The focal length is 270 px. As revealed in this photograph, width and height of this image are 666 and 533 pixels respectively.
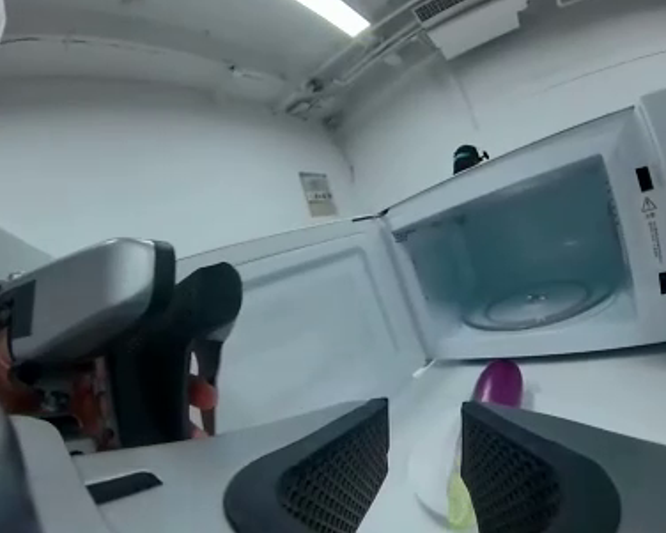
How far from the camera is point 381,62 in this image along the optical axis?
2779mm

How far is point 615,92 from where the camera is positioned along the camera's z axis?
51.76 inches

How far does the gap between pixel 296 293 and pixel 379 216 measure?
0.531 ft

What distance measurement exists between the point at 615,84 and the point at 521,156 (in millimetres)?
3036

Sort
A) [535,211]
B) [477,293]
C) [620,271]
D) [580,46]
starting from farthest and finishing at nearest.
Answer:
1. [580,46]
2. [477,293]
3. [535,211]
4. [620,271]

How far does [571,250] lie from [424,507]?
18.76 inches

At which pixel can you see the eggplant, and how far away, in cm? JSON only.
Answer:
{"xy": [502, 385], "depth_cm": 19.7}

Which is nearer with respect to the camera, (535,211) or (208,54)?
(535,211)

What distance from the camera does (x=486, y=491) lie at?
69mm

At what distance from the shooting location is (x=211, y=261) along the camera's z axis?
0.880 ft

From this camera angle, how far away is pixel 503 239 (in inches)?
18.79

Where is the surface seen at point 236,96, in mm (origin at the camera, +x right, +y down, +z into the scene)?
(-1079, -1708, 2589)

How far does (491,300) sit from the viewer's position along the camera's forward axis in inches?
17.08

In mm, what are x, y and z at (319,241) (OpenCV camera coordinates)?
(-16, -30, 330)

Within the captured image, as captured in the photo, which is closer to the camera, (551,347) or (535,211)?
(551,347)

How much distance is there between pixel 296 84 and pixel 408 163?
5.008 feet

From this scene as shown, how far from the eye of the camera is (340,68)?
2.566 meters

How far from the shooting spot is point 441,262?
1.536ft
